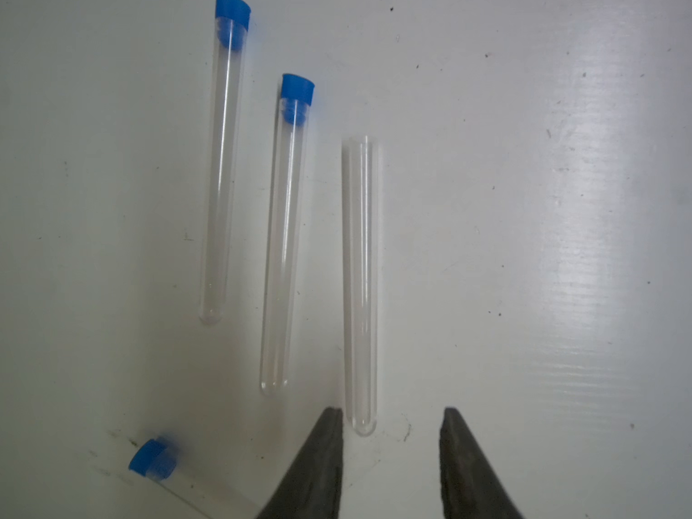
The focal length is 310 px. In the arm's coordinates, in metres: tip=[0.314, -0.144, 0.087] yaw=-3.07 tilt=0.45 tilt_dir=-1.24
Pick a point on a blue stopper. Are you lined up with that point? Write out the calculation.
Blue stopper: pixel (154, 462)
Spot straight below the gripper: (408, 343)
Offset right in the image ≈ -0.148 m
Offset up in the image ≈ -0.066 m
Image right, in the arm's axes = (cos(yaw), sin(yaw)) = (cos(-3.07), sin(-3.07)) = (-0.997, -0.072)
Image up, in the arm's axes = (-sin(yaw), cos(yaw)) = (0.072, -0.997)
Move = offset right × image right + offset up × image up = -0.148 × (-0.997, -0.072) + (-0.066) × (0.072, -0.997) = (0.143, 0.076) m
Target = tip + move = (0.314, -0.144) + (0.143, 0.076) = (0.457, -0.068) m
Distance to move = √(0.143² + 0.076²) = 0.162 m
Lined up (within 0.02 m)? 0.162 ≥ 0.02, so no
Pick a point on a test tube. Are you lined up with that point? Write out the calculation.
Test tube: pixel (297, 89)
Spot straight below the gripper: (408, 343)
Offset right in the image ≈ -0.056 m
Offset up in the image ≈ 0.127 m
Image right, in the arm's axes = (cos(yaw), sin(yaw)) = (cos(-3.07), sin(-3.07)) = (-0.997, -0.072)
Image up, in the arm's axes = (-sin(yaw), cos(yaw)) = (0.072, -0.997)
Move = offset right × image right + offset up × image up = -0.056 × (-0.997, -0.072) + 0.127 × (0.072, -0.997) = (0.065, -0.123) m
Target = tip + move = (0.314, -0.144) + (0.065, -0.123) = (0.379, -0.267) m
Distance to move = √(0.065² + (-0.123)²) = 0.139 m
Lined up (within 0.02 m)? 0.139 ≥ 0.02, so no
